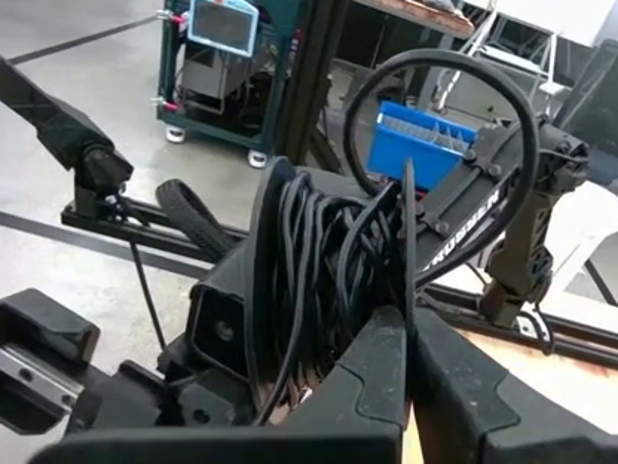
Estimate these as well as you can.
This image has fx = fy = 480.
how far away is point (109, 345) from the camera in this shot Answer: Approximately 150.2cm.
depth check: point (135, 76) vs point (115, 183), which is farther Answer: I'd go with point (135, 76).
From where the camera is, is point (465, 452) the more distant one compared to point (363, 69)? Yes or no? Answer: no
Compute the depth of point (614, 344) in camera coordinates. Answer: Around 73.4cm.
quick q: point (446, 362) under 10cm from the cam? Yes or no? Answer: yes
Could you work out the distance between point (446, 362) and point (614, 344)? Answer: They're about 83.2cm apart.
